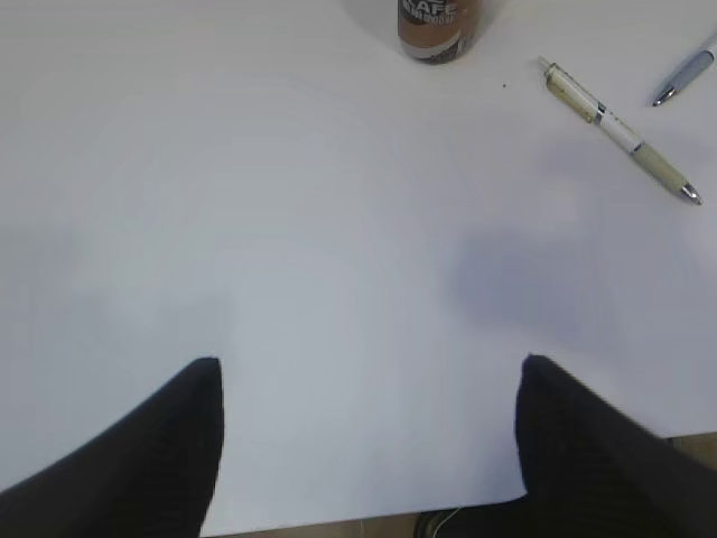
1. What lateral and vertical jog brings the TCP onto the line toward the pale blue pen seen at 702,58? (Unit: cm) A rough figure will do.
Pointing the fingers straight at the pale blue pen seen at 702,58 calls for a shift of 24 cm right and 6 cm up.
